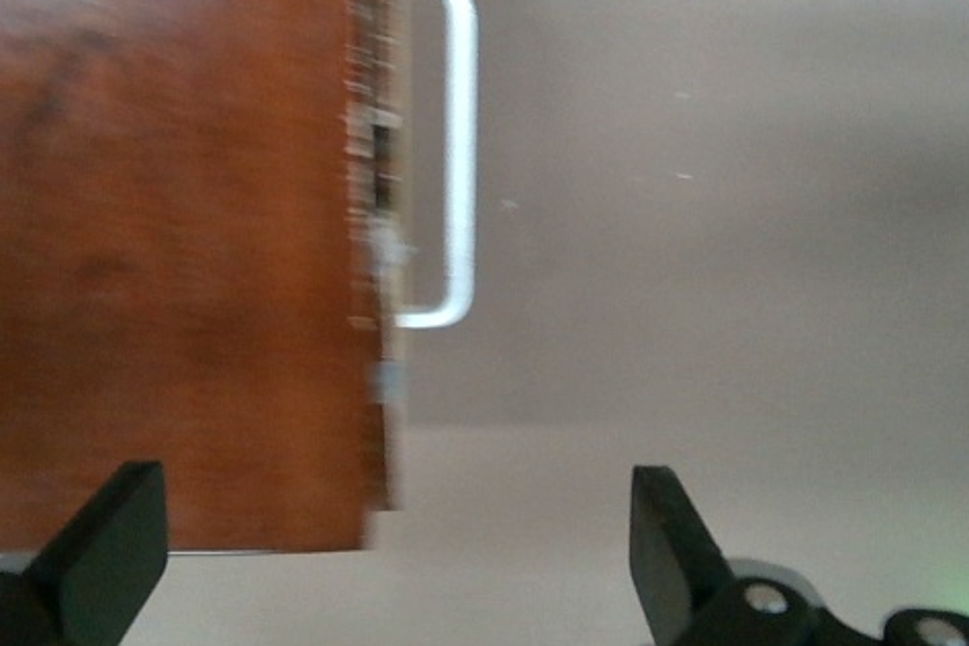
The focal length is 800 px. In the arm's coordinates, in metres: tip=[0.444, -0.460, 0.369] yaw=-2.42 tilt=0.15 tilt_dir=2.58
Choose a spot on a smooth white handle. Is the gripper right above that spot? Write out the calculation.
Smooth white handle: pixel (463, 17)
Going straight down, the gripper lands at: (407, 172)
Offset right in the picture ≈ 0.038 m
Offset up in the picture ≈ 0.101 m
Picture right, in the arm's axes = (cos(yaw), sin(yaw)) = (cos(-2.42), sin(-2.42)) = (-0.751, -0.661)
Picture up, in the arm's axes = (-sin(yaw), cos(yaw)) = (0.661, -0.751)
Move = offset right * picture right + offset up * picture up = 0.038 * (-0.751, -0.661) + 0.101 * (0.661, -0.751) = (0.038, -0.101) m
New position = tip + move = (0.444, -0.460) + (0.038, -0.101) = (0.482, -0.561) m
Distance to move = sqrt(0.038^2 + (-0.101)^2) = 0.108 m
Lined up (within 0.02 m)? 0.108 >= 0.02, so no
